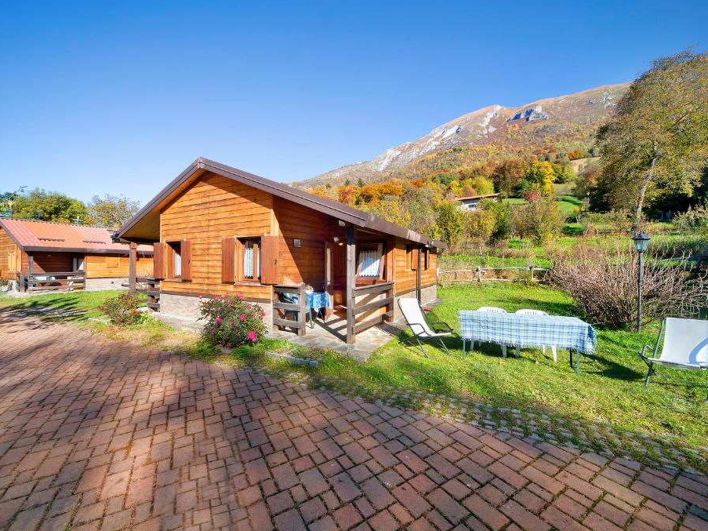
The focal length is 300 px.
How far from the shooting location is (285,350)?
18.4ft

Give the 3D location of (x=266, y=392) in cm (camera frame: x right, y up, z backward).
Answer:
(-122, -175, -411)

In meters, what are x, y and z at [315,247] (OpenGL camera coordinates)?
(-1.11, 0.52, -8.45)

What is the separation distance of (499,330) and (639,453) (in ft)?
7.98

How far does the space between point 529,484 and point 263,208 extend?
21.5ft

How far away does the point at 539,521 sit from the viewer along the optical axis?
7.16ft

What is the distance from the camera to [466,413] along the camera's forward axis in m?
3.67

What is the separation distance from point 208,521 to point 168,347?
5035 mm

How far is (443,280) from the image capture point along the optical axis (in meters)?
17.4

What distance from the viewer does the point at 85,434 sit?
3056 millimetres

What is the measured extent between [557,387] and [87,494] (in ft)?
18.0

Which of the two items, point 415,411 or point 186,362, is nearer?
point 415,411

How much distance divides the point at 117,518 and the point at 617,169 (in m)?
30.5

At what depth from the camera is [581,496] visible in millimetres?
2437

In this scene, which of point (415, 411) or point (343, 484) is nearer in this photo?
point (343, 484)

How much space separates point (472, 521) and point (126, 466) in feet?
9.59

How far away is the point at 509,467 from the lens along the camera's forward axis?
275 cm

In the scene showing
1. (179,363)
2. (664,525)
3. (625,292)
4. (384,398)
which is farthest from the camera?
(625,292)

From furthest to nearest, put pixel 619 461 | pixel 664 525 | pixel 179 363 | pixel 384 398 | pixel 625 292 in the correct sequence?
pixel 625 292 > pixel 179 363 > pixel 384 398 > pixel 619 461 > pixel 664 525

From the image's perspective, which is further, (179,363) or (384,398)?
(179,363)

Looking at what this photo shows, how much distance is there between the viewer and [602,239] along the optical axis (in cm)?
1679

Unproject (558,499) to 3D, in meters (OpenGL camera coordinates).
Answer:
(1.57, -1.80, -2.40)

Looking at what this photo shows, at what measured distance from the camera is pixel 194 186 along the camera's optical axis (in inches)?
327
